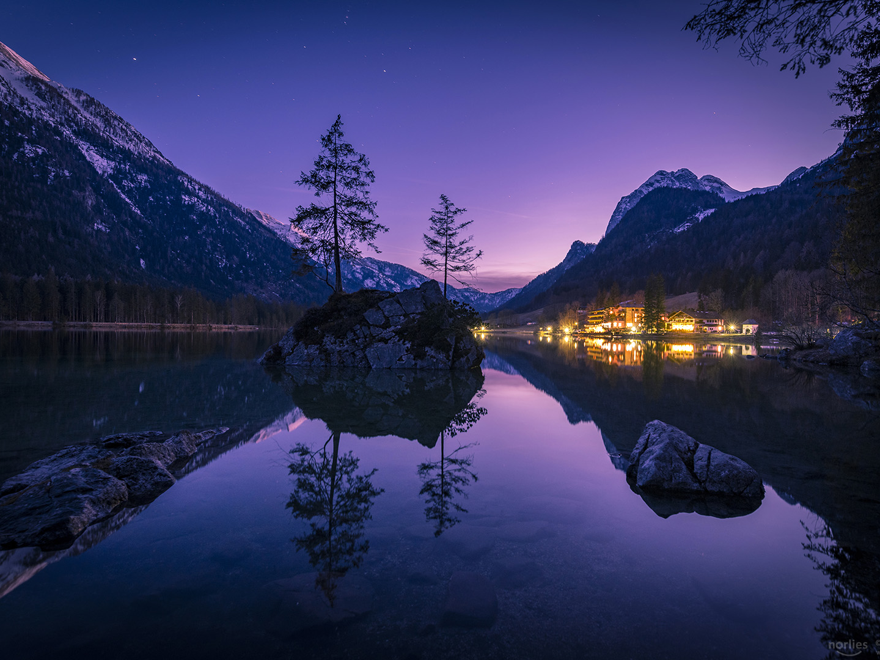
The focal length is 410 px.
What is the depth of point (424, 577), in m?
4.691
